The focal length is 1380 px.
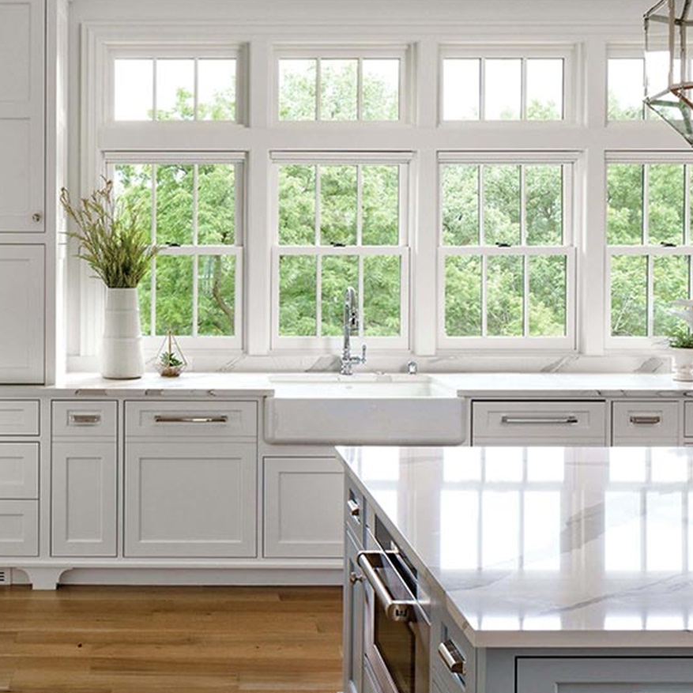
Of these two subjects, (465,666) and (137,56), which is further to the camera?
(137,56)

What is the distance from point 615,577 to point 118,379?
12.7 ft

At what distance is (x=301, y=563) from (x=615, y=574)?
347 cm

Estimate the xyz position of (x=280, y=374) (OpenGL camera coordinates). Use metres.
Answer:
(-0.30, -0.13, -6.22)

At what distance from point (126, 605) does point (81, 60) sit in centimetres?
242

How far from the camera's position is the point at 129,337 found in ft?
19.3

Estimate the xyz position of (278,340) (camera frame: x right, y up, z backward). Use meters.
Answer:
(-0.31, 0.03, -6.32)

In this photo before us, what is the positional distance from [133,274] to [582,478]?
3.01 meters

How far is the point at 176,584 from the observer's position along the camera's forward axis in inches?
227

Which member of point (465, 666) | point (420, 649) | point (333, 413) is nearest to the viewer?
point (465, 666)

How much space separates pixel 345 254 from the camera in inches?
250

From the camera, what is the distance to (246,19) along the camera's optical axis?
20.3ft

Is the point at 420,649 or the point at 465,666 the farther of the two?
the point at 420,649

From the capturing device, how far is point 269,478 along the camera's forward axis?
5.66 m

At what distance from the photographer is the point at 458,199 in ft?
20.9

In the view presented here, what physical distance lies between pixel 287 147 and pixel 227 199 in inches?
14.3

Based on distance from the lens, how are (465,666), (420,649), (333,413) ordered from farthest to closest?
(333,413) → (420,649) → (465,666)

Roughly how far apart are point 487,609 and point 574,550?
50 centimetres

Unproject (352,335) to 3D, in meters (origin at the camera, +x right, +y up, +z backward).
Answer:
(0.03, 0.05, -6.33)

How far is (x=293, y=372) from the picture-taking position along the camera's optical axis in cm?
627

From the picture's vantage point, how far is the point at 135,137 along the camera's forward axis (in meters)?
6.23

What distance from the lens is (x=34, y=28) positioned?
566 centimetres

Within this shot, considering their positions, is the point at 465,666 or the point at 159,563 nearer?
the point at 465,666
